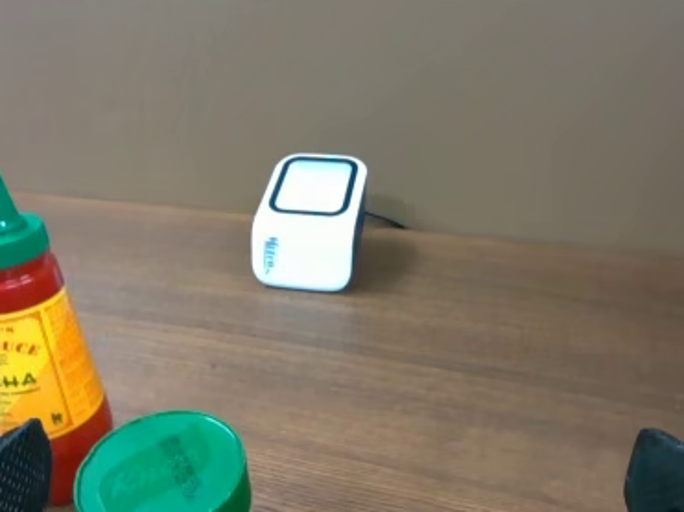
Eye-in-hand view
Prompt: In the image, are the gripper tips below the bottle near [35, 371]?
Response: yep

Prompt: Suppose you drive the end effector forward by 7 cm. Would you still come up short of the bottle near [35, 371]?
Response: yep

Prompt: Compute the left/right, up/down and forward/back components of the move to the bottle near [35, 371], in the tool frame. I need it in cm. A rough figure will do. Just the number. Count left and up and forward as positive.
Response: +14, -10, +16

